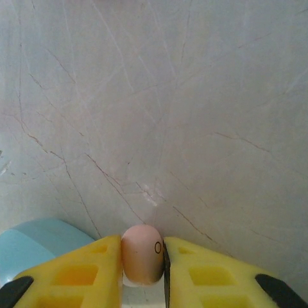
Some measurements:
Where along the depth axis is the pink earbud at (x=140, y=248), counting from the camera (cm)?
8.7 centimetres
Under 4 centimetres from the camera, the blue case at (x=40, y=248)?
no
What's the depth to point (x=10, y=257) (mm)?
104 millimetres
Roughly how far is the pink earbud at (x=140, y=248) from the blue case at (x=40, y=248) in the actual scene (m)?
0.041 metres
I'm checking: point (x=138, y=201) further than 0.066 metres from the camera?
yes
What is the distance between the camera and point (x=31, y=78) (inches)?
4.9 inches
